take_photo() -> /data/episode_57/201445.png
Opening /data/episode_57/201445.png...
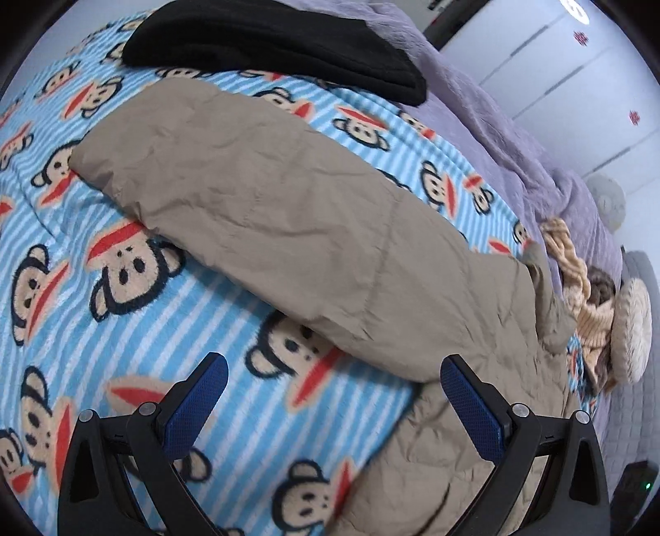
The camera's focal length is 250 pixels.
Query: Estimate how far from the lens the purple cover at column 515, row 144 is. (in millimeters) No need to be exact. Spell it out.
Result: Four hundred sixty-five millimetres.
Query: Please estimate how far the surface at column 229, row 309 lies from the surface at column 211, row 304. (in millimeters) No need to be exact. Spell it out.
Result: Twelve millimetres.
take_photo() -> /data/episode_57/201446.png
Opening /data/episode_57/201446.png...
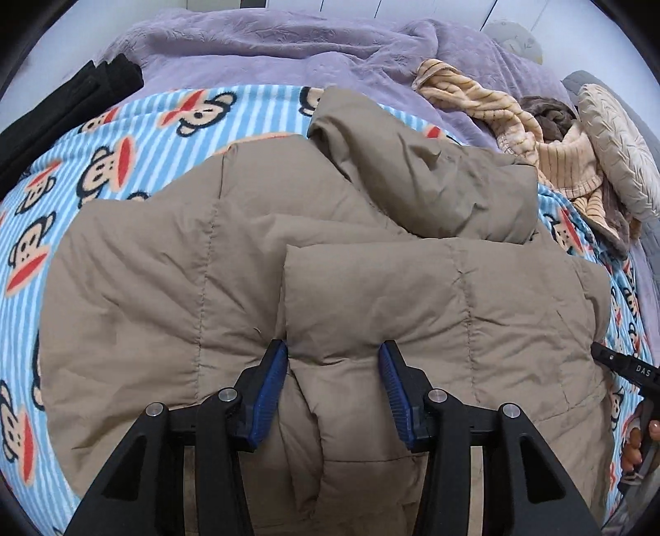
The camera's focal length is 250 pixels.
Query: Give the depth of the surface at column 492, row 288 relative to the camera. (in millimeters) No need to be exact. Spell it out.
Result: One hundred twenty-three millimetres.
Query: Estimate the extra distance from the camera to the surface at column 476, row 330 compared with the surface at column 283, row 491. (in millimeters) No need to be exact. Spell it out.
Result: Thirty-four millimetres.
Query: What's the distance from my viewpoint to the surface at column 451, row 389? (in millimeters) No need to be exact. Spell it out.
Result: One hundred two millimetres.
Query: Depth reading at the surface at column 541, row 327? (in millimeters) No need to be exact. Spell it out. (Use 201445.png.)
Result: Two hundred ninety-eight millimetres.
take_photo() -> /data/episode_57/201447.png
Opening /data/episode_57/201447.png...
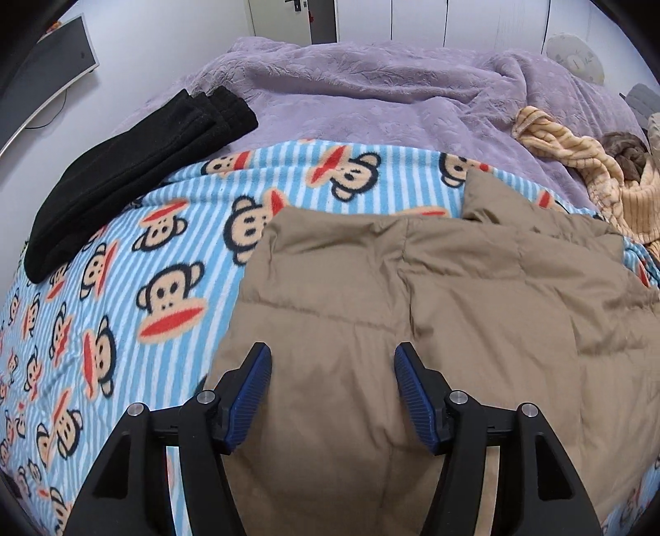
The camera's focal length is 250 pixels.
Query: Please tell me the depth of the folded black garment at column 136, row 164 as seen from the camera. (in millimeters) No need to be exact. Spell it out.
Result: Two hundred forty-eight millimetres.
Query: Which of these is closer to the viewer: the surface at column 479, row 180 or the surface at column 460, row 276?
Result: The surface at column 460, row 276.
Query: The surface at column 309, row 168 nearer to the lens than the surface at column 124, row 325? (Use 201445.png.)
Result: No.
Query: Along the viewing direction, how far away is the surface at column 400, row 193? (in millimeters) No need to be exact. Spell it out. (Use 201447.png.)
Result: Two hundred forty-one millimetres.
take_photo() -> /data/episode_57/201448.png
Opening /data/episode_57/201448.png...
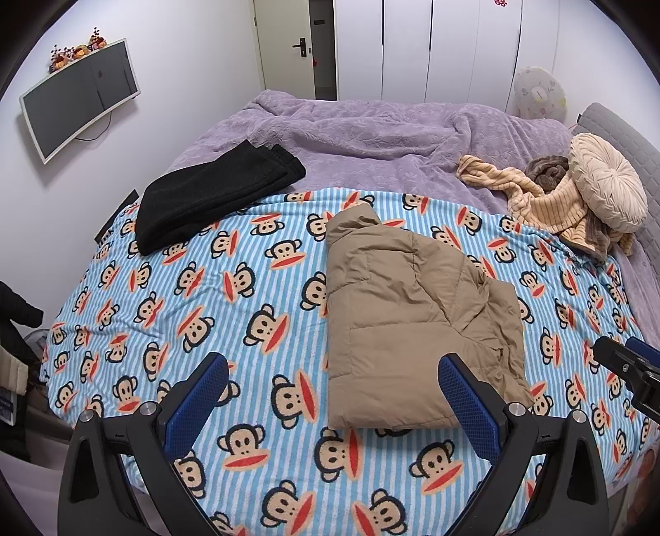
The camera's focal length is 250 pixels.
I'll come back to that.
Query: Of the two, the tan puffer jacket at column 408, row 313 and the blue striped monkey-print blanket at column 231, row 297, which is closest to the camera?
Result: The tan puffer jacket.
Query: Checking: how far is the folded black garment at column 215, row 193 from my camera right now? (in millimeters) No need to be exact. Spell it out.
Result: Five hundred fifty-seven millimetres.
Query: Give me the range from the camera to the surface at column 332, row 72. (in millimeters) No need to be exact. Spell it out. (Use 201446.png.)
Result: Two hundred sixty-eight millimetres.
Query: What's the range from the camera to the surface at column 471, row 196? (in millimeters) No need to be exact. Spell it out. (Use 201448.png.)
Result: Six hundred fifty-two millimetres.
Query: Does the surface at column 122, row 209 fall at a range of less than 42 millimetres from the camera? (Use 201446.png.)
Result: No.
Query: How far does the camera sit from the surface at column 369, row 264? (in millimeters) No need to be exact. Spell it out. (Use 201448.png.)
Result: Three hundred fifty-nine millimetres.
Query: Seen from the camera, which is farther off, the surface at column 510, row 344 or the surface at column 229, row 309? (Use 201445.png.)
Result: The surface at column 510, row 344.
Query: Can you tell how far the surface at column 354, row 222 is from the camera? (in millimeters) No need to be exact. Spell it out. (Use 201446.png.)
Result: One hundred thirty-eight millimetres.
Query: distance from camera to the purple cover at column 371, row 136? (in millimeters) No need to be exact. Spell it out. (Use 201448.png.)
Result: Seven hundred thirteen millimetres.
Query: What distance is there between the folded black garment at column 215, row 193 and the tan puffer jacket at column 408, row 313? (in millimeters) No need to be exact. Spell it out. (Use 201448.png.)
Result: Five hundred twenty-seven millimetres.
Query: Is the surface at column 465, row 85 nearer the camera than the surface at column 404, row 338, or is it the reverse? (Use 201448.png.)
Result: The surface at column 404, row 338.
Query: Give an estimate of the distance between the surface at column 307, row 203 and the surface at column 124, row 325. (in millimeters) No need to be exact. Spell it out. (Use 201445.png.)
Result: One hundred forty-three millimetres.
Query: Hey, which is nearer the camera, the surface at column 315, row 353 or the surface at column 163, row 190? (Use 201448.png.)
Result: The surface at column 315, row 353.
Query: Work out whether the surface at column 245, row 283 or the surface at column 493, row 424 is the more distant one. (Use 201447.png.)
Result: The surface at column 245, row 283.
